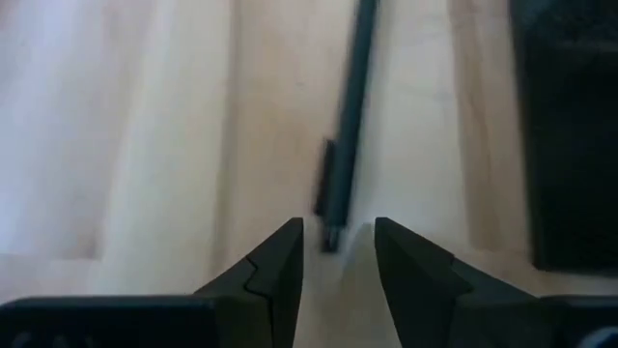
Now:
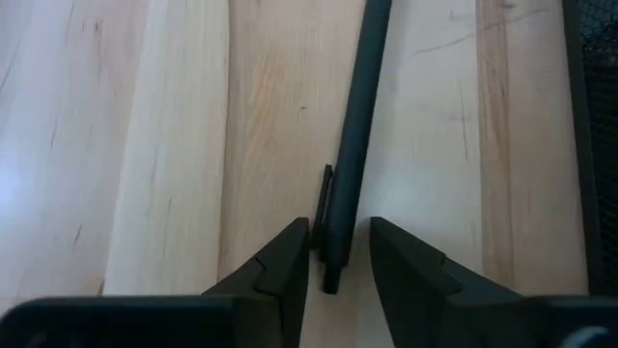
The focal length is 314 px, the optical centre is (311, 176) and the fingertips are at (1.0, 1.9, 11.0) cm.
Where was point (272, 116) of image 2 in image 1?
[271, 92]
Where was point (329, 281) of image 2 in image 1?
[327, 241]
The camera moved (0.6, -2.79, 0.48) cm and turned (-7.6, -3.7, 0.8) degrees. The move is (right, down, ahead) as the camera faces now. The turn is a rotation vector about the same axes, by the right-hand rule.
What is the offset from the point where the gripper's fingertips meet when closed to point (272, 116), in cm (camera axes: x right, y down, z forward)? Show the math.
In image 1: (271, 92)
Lens distortion: small
Corrected for the turn = (271, 92) rotated by (7.6, 3.7, -0.8) degrees = (289, 47)
Parallax in y = 47 - 116 = -69 px
Pixels from centre = 47 - 176 = -129 px
Depth = (focal length * move down - pixels from centre * move ahead) / parallax = (314 * (-2.79) - (-129) * 0.48) / (-69) = (-876.06 - (-61.92)) / (-69) = -814.14 / (-69) = 11.8 cm
Right of the camera = (x - centre x) * depth / focal length = (272 - 311) * 11.8 / 314 = -1.5 cm
Down from the camera = (y - centre y) * depth / focal length = (116 - 176) * 11.8 / 314 = -2.3 cm
From the fingertips = (right, down, depth) - fingertips = (-1.5, -2.3, 11.8) - (1.0, 1.9, 11.0) = (-2.5, -4.2, 0.8) cm
Between the fingers? no
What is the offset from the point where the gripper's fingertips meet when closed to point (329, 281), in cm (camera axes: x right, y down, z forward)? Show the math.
In image 1: (327, 241)
Lens distortion: small
Corrected for the turn = (327, 241) rotated by (7.6, 3.7, -0.8) degrees = (348, 198)
Parallax in y = 198 - 281 = -83 px
Pixels from centre = 198 - 176 = 22 px
Depth = (focal length * move down - pixels from centre * move ahead) / parallax = (314 * (-2.79) - 22 * 0.48) / (-83) = (-876.06 - 10.56) / (-83) = -886.62 / (-83) = 10.7 cm
Right of the camera = (x - centre x) * depth / focal length = (329 - 311) * 10.7 / 314 = 0.6 cm
Down from the camera = (y - centre y) * depth / focal length = (281 - 176) * 10.7 / 314 = 3.6 cm
From the fingertips = (right, down, depth) - fingertips = (0.6, 3.6, 10.7) - (1.0, 1.9, 11.0) = (-0.4, 1.7, -0.3) cm
Between the fingers? maybe
